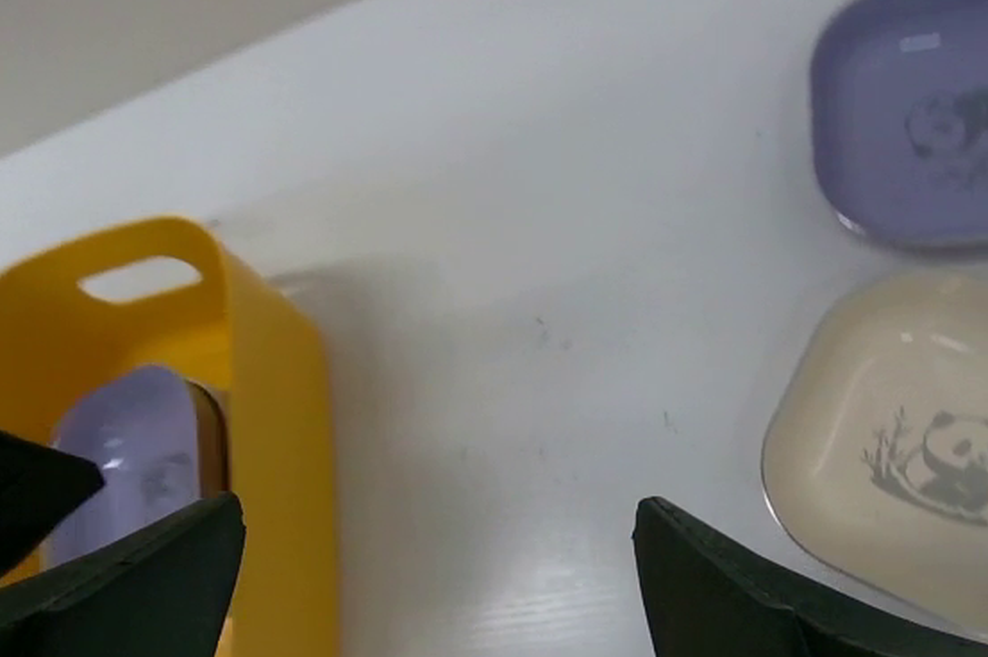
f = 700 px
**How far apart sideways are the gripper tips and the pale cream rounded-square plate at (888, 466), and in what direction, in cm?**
Right by 20.7 cm.

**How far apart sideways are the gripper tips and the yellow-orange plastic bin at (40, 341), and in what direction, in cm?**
Left by 26.9 cm.

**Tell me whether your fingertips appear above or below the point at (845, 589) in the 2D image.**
Above.

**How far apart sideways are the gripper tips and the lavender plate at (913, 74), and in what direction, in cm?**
Right by 23.7 cm.

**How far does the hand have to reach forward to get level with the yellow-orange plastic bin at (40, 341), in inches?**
9.7 in.

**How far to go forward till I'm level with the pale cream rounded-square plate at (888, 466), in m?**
0.116 m.

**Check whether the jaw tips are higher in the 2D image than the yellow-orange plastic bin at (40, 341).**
No.

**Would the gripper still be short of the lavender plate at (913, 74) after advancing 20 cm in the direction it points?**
Yes.

